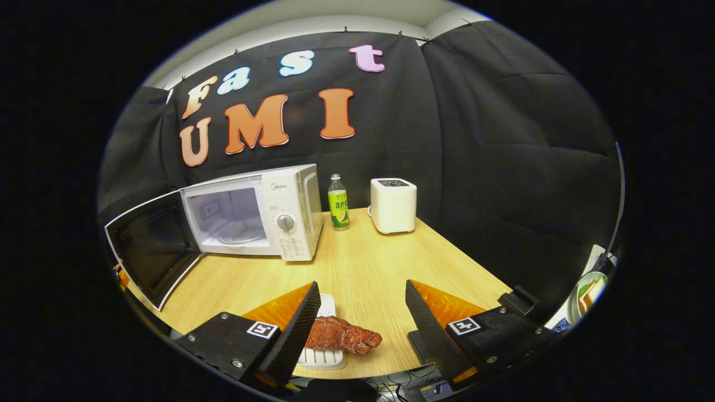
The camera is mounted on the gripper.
Q: Do you think the point at [357, 161] or the point at [302, 206] is closer to the camera? Answer in JSON.
A: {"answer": "point at [302, 206]"}
Q: distance from camera to the point at [348, 243] (cm)? Answer in JSON.
A: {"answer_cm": 49.5}
Q: From this vantage point, how far off is the point at [217, 258] (cm)? Answer in JSON.
A: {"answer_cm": 40.0}
Q: Given 55 centimetres, is the point at [357, 92] nearer the camera than that? Answer in JSON.
A: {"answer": false}
